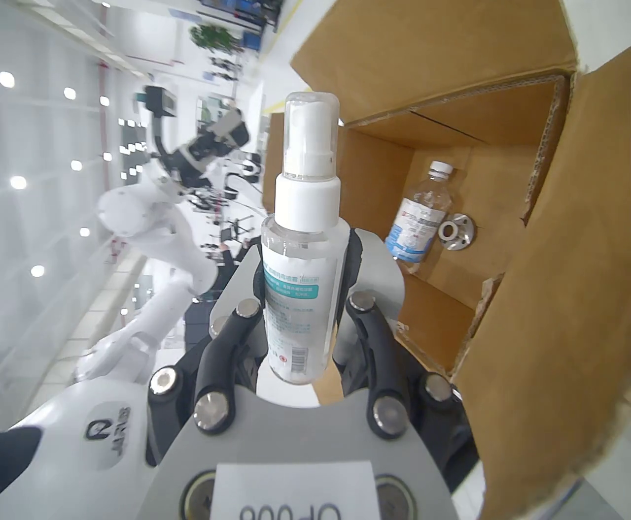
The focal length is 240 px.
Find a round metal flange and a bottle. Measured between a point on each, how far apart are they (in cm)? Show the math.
Round metal flange: pixel (456, 232), depth ≈ 33.6 cm
Bottle: pixel (305, 237), depth ≈ 9.5 cm
Difference in the image plane ≈ 22.2 cm
Depth difference = 33.6 - 9.5 = 24.1 cm
Distance = √(difference in the image plane² + depth difference²) = √(22.2² + 24.1²) = 32.8 cm
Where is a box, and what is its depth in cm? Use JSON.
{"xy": [524, 316], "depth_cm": 12.2}
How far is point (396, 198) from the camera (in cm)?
45.8
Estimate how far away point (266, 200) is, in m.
0.398
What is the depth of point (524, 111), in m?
0.172
